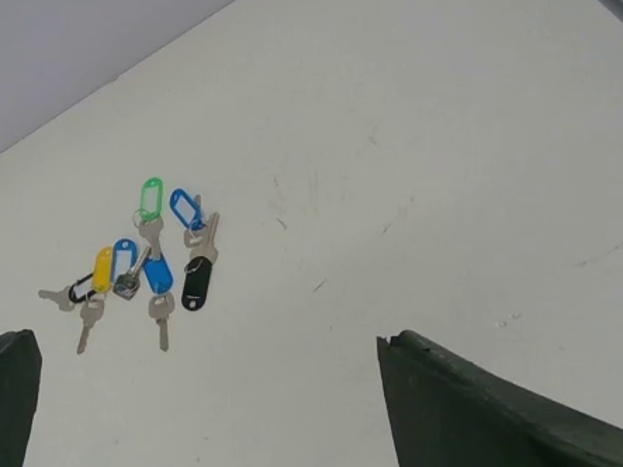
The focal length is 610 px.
**Question:** Compared with point (554, 373), is point (369, 154) closer to the camera? Answer yes or no.
**Answer:** no

**Question:** Work out how far point (570, 166) is from the camera's viewpoint.
**Answer:** 45.1 cm

**Question:** Please verify whether the lens is less than 20 cm from point (371, 87). Answer yes or no.
**Answer:** no

**Question:** Checking: how far is point (179, 225) from my camera right now?
**Answer:** 54.1 cm

**Question:** Along the viewing direction, how far away is point (343, 294)?
**Answer:** 46.1 cm

**Question:** How far would I have to move to get from point (369, 154) to point (530, 450) in a straight line?
**Answer:** 43.7 cm

**Question:** How far do you reckon point (343, 294) is from point (554, 373)?
**Answer:** 14.7 cm

